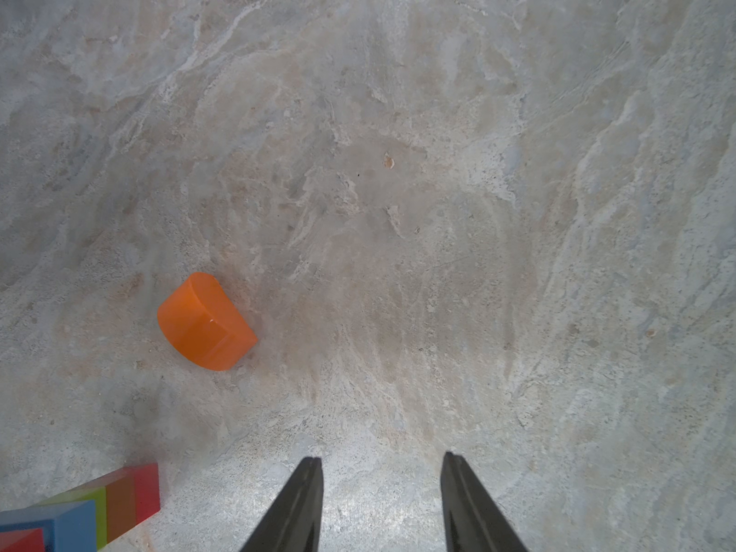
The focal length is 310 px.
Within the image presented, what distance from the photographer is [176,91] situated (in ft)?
0.93

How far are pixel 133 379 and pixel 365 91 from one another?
276 mm

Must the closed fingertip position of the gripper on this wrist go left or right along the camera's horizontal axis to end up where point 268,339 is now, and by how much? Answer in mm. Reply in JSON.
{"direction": "left", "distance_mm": 78}

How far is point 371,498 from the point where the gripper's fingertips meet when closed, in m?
0.14

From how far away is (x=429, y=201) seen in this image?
22.4cm

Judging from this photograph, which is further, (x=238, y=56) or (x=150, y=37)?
(x=150, y=37)

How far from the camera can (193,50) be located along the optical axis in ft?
0.94

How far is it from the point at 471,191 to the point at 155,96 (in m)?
0.28

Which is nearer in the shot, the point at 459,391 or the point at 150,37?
the point at 459,391

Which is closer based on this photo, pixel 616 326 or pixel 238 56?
pixel 616 326

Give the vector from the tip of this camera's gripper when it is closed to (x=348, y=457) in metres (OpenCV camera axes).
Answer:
(-0.018, 0.060, 0.114)

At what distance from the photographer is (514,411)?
0.627ft

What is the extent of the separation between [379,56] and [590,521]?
13.05 inches

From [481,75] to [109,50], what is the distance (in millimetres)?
334

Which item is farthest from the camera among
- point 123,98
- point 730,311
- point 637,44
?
point 123,98

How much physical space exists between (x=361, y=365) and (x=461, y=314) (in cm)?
7.6

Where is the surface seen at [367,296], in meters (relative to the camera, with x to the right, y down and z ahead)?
(0.000, 0.015, 0.222)

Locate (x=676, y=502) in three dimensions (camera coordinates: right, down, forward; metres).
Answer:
(0.181, 0.123, 0.167)

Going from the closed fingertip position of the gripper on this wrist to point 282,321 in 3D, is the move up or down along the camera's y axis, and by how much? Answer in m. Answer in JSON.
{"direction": "up", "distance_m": 0.023}

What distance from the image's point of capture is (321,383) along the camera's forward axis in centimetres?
21.8

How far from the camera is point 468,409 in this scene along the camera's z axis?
0.20 m

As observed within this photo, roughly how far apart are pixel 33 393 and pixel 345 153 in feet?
1.03

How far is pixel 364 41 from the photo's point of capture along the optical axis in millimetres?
256

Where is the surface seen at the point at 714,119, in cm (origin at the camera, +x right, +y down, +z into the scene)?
(22.6, -9.4, 19.7)

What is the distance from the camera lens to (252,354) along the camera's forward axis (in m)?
0.23

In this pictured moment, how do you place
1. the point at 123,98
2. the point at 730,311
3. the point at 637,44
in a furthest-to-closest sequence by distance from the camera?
the point at 123,98 → the point at 637,44 → the point at 730,311

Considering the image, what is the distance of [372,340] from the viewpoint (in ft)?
0.71
